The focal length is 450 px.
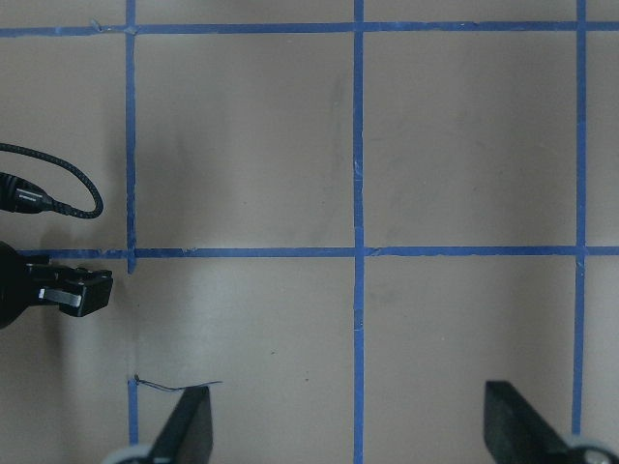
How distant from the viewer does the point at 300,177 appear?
0.48m

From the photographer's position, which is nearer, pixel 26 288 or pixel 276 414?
pixel 26 288

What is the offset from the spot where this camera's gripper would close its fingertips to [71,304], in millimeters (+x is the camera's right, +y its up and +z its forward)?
(-211, -3, 211)

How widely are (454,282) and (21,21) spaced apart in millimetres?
543

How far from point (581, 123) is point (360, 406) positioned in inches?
15.23

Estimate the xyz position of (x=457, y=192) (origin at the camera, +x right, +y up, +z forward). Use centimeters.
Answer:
(15.7, 4.2, 48.2)

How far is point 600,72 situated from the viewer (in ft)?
1.56

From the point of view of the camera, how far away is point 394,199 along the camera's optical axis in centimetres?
48.3

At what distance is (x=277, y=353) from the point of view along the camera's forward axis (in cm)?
49.0

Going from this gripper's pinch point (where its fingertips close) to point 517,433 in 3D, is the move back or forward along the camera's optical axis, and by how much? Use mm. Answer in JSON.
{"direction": "back", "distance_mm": 39}

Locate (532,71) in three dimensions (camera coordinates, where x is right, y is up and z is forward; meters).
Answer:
(0.235, 0.171, 0.477)

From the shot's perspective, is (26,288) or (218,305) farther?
(218,305)

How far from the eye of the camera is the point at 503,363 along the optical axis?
1.602ft

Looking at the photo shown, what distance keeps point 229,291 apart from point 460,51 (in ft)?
1.17

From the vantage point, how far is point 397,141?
48.1 centimetres

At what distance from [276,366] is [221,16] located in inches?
14.97

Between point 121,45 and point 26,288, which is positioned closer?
point 26,288

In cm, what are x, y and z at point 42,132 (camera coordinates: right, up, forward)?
(-29.0, 10.7, 48.3)

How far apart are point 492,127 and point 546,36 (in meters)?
0.11

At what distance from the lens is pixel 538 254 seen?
1.588 ft

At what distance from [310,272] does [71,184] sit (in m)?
0.28

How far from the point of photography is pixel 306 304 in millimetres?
488

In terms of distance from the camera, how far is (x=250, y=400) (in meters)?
0.49

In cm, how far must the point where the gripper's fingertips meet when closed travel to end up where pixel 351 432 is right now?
37.1

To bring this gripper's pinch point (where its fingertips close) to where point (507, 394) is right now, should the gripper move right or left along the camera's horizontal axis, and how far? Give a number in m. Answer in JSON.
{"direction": "right", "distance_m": 0.046}
